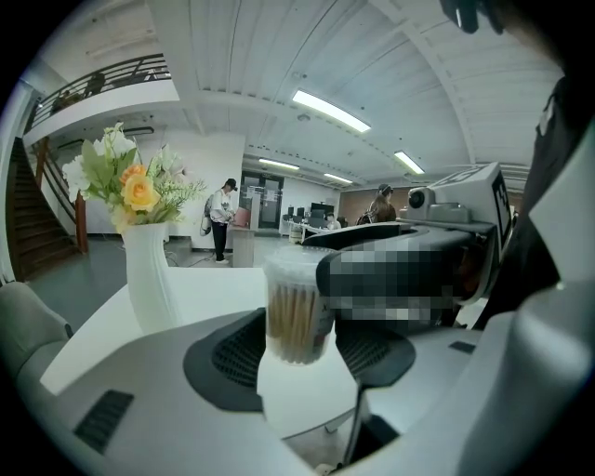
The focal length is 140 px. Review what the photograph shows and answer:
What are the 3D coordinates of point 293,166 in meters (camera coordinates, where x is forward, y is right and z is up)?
(3.789, -0.129, 2.136)

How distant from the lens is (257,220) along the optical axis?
7.657ft

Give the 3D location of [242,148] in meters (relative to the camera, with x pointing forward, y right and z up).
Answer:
(2.828, -1.306, 2.171)

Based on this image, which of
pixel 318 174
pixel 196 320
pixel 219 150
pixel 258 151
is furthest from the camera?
pixel 318 174

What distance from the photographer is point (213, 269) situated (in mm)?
553

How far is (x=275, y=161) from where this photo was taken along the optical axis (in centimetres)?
356.0

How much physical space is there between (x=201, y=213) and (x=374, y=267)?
3502 mm

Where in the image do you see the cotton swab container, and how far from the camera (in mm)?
(298, 312), 74 mm

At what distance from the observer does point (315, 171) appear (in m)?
4.871

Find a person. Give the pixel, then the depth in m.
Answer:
[220, 218], 2.388 m

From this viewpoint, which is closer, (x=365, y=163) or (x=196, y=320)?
(x=196, y=320)

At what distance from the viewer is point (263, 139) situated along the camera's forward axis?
3087mm

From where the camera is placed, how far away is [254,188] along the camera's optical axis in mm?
5025

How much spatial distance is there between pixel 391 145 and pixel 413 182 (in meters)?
2.218

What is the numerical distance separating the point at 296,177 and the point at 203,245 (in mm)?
4061

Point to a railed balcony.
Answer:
[101, 80]

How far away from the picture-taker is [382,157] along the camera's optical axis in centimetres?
304.3

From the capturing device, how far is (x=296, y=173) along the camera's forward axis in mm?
5073

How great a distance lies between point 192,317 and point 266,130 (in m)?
3.591

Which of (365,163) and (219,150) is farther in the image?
(365,163)
